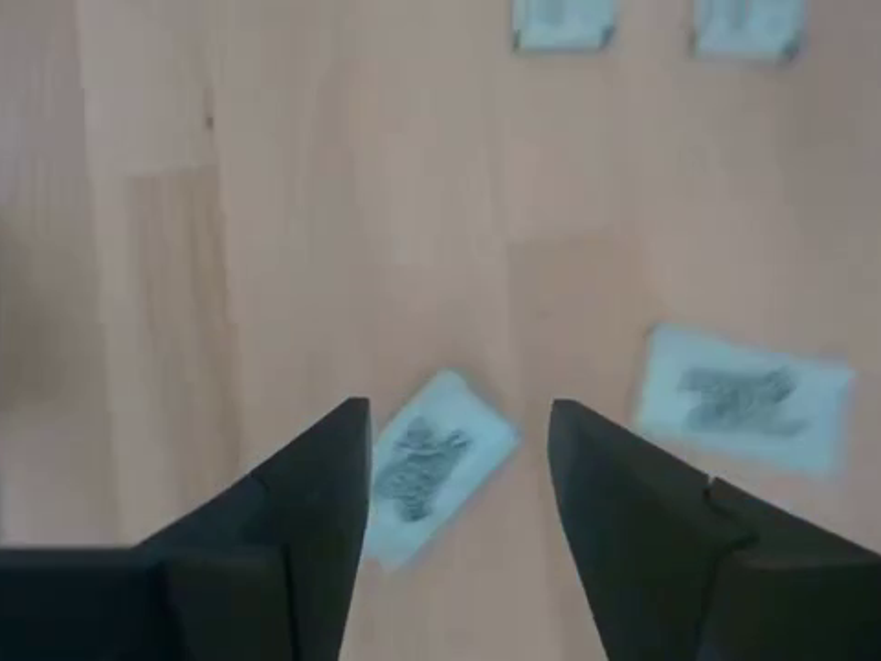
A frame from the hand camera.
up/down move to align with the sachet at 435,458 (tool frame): 54 mm down
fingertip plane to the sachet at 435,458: 75 mm
